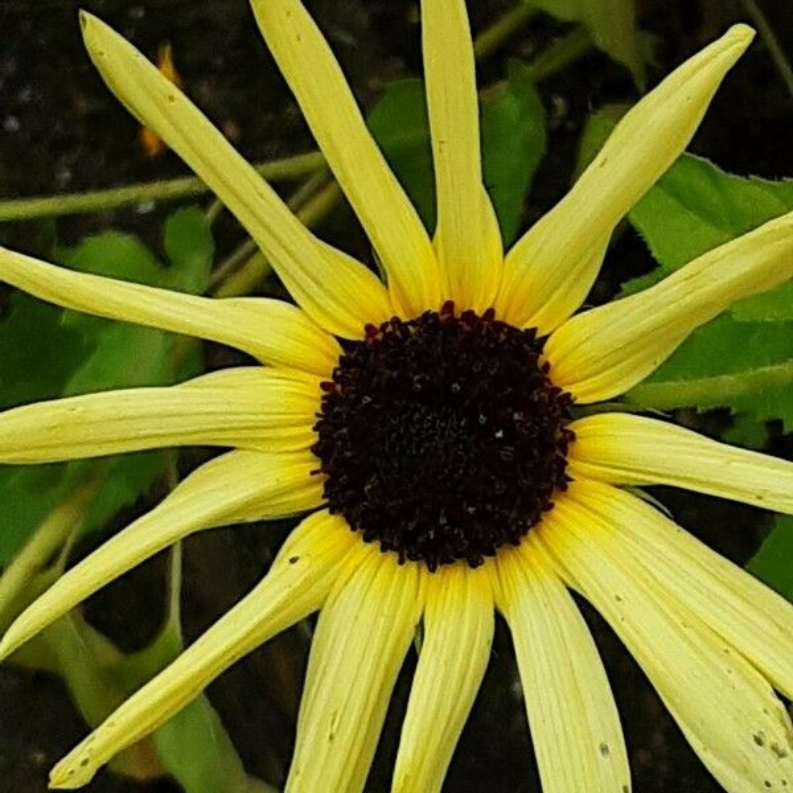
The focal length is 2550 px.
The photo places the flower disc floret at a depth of 21 cm.
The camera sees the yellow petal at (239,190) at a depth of 21 cm.
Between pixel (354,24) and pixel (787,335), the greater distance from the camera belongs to pixel (354,24).
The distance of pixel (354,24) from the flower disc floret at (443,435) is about 10 cm.
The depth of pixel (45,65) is 30 cm.
